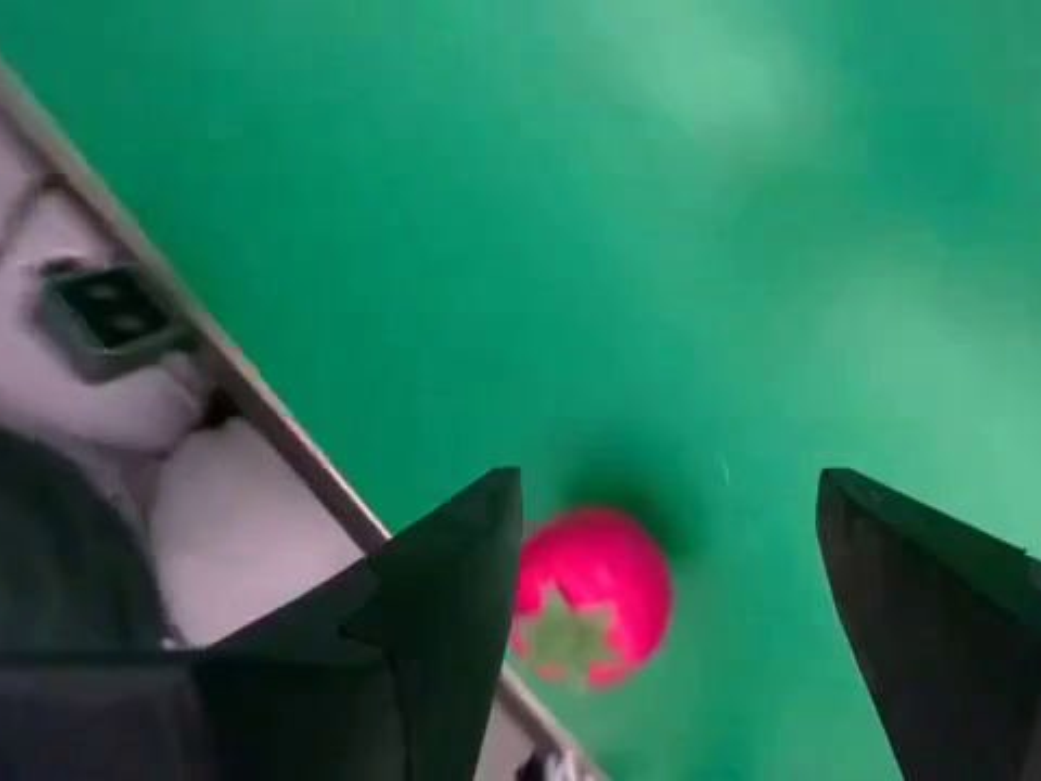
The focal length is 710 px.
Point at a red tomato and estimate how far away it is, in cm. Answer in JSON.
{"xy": [593, 606], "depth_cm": 26.0}
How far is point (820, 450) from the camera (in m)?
0.270
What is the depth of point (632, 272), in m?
0.275
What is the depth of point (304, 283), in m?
0.335
